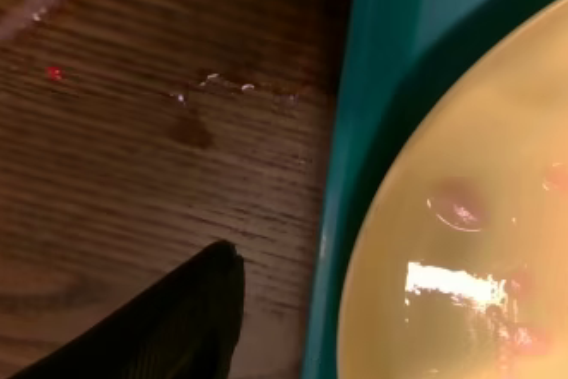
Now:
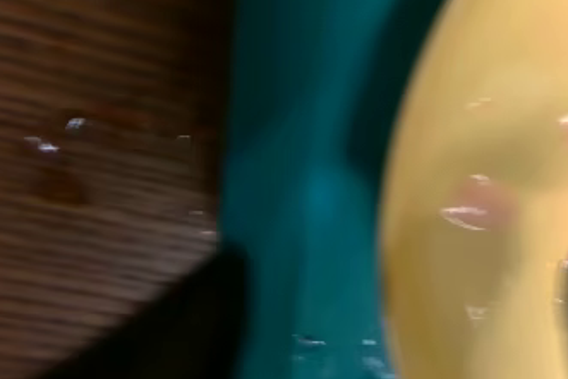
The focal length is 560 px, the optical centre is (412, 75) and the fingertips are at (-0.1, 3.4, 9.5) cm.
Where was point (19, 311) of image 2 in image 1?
[153, 232]
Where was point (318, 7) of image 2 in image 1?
out of view
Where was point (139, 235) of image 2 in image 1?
[252, 177]
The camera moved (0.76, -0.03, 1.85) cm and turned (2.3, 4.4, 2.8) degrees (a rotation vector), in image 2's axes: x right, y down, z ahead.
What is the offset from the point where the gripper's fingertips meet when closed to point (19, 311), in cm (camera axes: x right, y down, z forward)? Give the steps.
Same point in image 1: (153, 232)
Lens distortion: small
Without the rotation = (153, 232) rotated by (-2.3, -4.4, -2.8) degrees = (104, 278)
Disparity in x = 104 − 19 = 85 px
Pixels from centre = 104 − 412 = -308 px
Depth = (focal length × move right − pixels from centre × move ahead) / disparity = (560 × 0.76 − (-308) × 1.85) / 85 = (425.6 − (-569.8)) / 85 = 995.4 / 85 = 11.7 cm
Right of the camera = (x − centre x) × depth / focal length = (19 − 412) × 11.7 / 560 = -8.2 cm
Down from the camera = (y − centre y) × depth / focal length = (311 − 75) × 11.7 / 560 = 4.9 cm
Offset = (right, down, depth) − fingertips = (-8.2, 4.9, 11.7) − (-0.1, 3.4, 9.5) = (-8.1, 1.5, 2.2) cm
Between the fingers? no
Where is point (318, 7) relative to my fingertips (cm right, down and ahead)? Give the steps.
Same point in image 1: out of view, so can't triangulate
Estimated depth ≈ 10.5 cm
Right of the camera = (x − centre x) × depth / focal length = (318 − 412) × 10.5 / 560 = -1.8 cm
Down from the camera = (y − centre y) × depth / focal length = (7 − 75) × 10.5 / 560 = -1.3 cm
Offset = (right, down, depth) − fingertips = (-1.8, -1.3, 10.5) − (-0.1, 3.4, 9.5) = (-1.7, -4.7, 1.0) cm
Between the fingers? no
